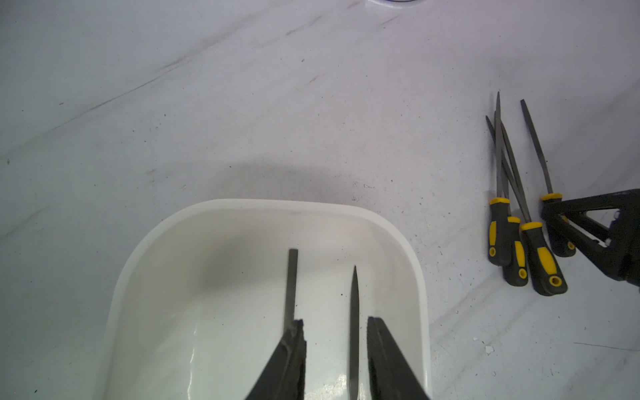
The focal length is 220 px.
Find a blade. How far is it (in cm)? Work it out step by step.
Position in the image: (525, 110)
Edges: (522, 99), (552, 192)
Apparent size = sqrt((552 - 522)^2 + (192 - 99)^2) = 98 px
Actual size: about 10.5 cm
Depth = focal length * actual size / apparent size = 220 * 10.5 / 98 = 23.6 cm
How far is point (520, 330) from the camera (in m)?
0.212
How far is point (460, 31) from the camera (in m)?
0.265
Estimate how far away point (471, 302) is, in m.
0.209
